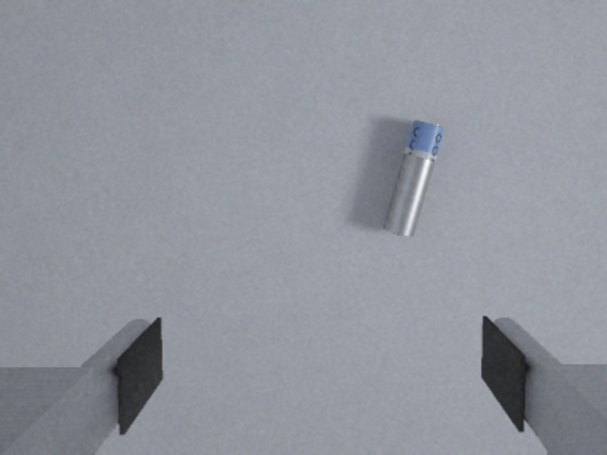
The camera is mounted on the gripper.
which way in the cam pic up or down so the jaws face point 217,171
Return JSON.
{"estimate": "up"}
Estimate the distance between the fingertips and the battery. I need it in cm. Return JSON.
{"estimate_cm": 18.4}
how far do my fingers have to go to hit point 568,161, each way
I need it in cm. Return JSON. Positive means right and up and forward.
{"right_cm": 14.6, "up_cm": 4.4, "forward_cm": 19.0}
